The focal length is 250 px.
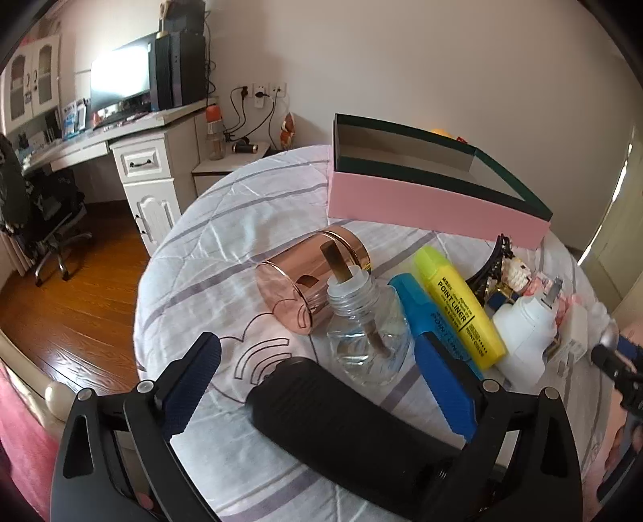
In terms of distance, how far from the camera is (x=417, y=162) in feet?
1.20

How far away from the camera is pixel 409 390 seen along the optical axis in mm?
111

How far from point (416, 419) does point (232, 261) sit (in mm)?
152

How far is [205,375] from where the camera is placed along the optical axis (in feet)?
0.29

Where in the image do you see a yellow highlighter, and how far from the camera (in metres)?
(458, 309), 0.134 metres

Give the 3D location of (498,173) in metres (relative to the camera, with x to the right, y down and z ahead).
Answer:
(0.297, -0.148, 0.302)

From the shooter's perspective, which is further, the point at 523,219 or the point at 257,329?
the point at 523,219

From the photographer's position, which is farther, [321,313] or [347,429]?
[321,313]

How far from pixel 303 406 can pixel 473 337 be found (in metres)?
0.10

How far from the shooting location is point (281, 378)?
0.10 metres

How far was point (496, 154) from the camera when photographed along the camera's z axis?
1160mm

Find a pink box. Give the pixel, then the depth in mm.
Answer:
(434, 205), 206 mm

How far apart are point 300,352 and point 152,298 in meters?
0.11

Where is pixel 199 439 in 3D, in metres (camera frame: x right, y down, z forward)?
(-0.055, 0.083, 0.086)

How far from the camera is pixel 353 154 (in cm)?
34.6

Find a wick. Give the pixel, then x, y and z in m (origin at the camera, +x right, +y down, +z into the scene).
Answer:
(337, 263), at (0.010, -0.001, 0.110)

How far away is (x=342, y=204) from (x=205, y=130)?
1050 millimetres

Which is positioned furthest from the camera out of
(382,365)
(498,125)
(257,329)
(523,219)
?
(498,125)

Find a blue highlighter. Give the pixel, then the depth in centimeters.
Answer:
(426, 313), 13.4 centimeters

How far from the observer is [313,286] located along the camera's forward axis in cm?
11.6

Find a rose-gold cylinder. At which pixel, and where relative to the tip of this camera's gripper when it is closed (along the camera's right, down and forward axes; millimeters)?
[309,281], offset (-3, -27, -15)

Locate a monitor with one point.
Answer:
(120, 80)

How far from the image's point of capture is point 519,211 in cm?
19.6
